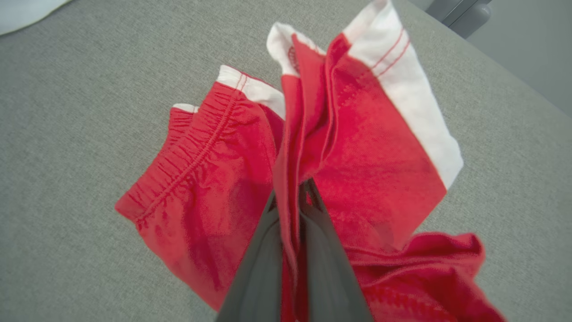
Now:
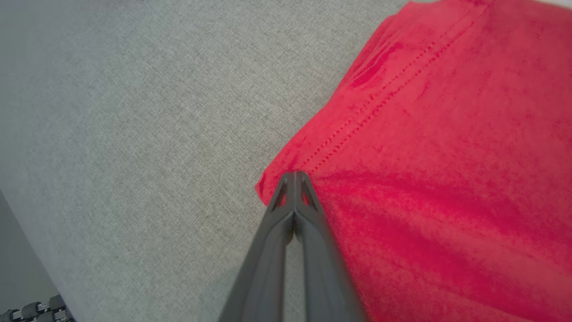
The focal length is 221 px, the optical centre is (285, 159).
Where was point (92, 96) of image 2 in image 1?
out of view
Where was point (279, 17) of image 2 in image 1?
[101, 62]
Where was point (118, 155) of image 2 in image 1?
out of view
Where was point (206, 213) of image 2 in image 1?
[61, 236]
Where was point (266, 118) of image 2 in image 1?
[96, 154]
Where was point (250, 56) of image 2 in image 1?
[78, 101]
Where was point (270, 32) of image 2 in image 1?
[93, 77]
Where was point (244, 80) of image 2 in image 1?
[75, 123]
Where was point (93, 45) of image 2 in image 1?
out of view
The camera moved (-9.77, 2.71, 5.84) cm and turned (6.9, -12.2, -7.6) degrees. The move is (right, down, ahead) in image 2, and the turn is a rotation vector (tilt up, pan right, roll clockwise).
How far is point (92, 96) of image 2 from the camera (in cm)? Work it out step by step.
Same point in image 1: out of view, so can't triangulate
Estimated depth ≈ 16.6 cm
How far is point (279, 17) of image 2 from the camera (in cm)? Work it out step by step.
Same point in image 1: (101, 62)
Lens distortion: too large to triangulate
Estimated depth ≈ 15.7 cm
